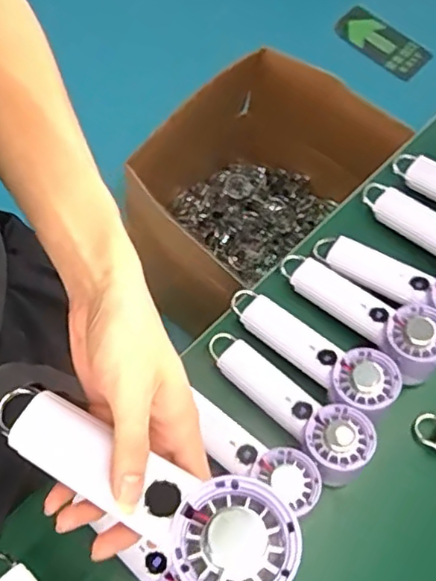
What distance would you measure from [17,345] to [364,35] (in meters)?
2.068

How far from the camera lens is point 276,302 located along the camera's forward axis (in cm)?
67.7

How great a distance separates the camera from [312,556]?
663mm

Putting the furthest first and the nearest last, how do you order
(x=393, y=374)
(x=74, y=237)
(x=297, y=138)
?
(x=297, y=138), (x=393, y=374), (x=74, y=237)

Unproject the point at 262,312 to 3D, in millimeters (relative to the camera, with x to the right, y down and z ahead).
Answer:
(47, 26, 665)

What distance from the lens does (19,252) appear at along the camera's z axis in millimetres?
454

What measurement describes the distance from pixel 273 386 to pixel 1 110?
0.376m

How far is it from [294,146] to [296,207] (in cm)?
15.1

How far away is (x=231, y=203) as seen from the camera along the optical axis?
152.2 centimetres

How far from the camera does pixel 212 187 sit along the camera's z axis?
1.530 meters

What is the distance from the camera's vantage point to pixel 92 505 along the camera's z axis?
0.326m

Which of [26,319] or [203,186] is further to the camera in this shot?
[203,186]

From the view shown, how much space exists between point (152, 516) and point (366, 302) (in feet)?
1.392

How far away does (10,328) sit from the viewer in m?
0.427

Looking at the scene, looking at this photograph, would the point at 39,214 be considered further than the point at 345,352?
No

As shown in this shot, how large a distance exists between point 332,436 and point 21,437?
32.1 cm

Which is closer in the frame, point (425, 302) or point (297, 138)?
point (425, 302)

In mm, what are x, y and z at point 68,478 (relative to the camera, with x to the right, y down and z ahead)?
(-87, 109, 329)

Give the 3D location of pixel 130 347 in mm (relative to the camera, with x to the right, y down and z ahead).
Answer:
(-48, 31, 318)

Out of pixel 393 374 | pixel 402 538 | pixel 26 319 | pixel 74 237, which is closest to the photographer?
pixel 74 237

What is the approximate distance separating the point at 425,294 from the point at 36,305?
419 mm

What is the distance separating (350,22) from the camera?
7.112ft

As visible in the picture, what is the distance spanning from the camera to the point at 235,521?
0.929ft
